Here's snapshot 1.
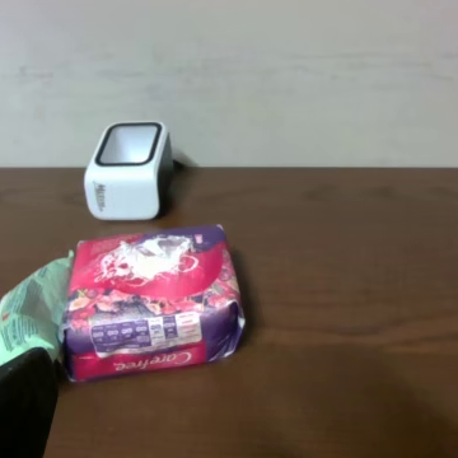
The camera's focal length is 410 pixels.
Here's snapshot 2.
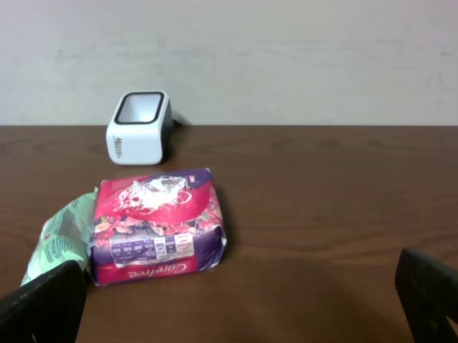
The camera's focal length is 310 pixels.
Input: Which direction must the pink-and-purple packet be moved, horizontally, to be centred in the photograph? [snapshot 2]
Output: right
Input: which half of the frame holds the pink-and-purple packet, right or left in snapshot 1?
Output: left
